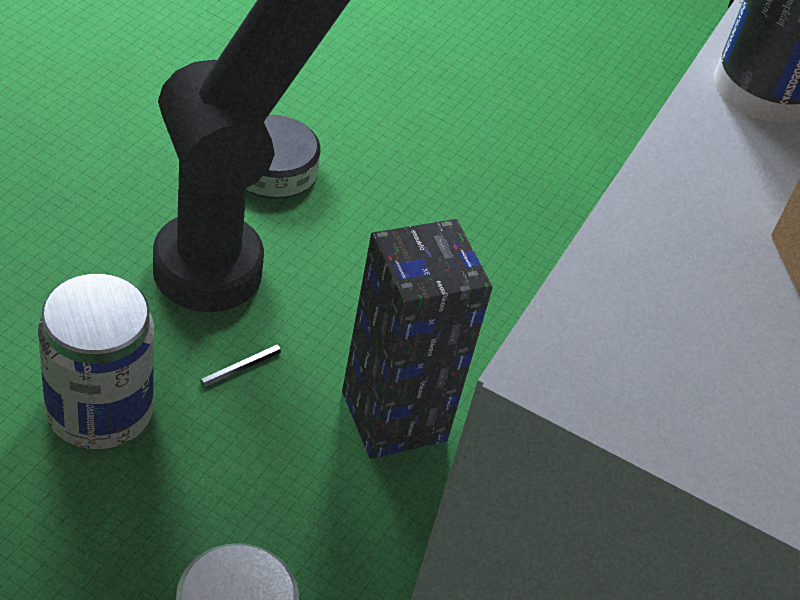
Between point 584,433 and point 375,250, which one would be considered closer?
point 584,433

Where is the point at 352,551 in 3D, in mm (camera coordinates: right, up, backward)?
(-36, -189, -1002)

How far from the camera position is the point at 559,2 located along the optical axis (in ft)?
4.96

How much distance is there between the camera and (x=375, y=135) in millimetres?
1317

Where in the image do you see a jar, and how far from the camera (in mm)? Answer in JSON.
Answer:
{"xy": [97, 361], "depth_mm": 948}

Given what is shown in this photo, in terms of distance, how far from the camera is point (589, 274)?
715mm

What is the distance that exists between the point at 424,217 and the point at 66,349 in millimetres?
417

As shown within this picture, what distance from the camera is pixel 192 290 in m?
1.11

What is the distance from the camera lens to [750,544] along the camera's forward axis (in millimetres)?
629

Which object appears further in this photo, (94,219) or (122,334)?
(94,219)

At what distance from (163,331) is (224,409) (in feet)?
0.31

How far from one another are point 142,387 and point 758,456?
0.51m

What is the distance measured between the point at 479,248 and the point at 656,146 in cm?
44.9

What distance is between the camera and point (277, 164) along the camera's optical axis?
47.94 inches

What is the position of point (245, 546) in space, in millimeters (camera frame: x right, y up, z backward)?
(-110, -176, -952)

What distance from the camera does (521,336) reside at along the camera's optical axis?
2.226 ft

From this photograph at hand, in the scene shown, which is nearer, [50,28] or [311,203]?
[311,203]

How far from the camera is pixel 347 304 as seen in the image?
1.17 metres
